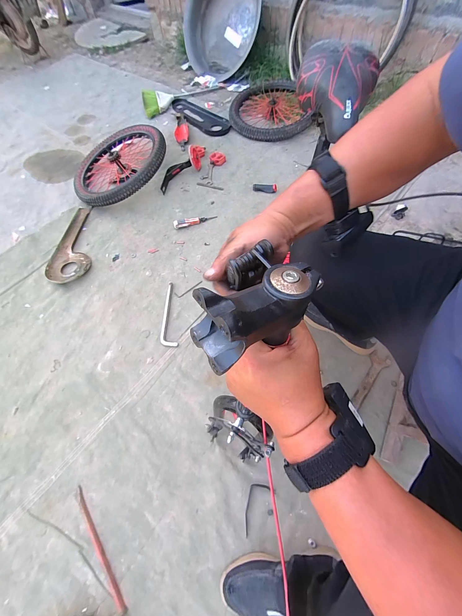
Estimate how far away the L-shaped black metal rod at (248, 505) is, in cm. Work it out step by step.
Endpoints: (268, 486), (245, 537)
True size: about 14.0 cm
Size in pixels = sqrt((268 - 245)^2 + (537 - 486)^2) = 56 px
Focal length: about 230 px
Distance = focal length * true size / size in pixels = 230 * 14.0 / 56 = 57.5 cm
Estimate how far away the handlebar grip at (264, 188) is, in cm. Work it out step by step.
Endpoints: (252, 188), (277, 188)
True size: about 11.5 cm
Size in pixels = 277 - 252 = 25 px
Distance = focal length * true size / size in pixels = 230 * 11.5 / 25 = 105.8 cm
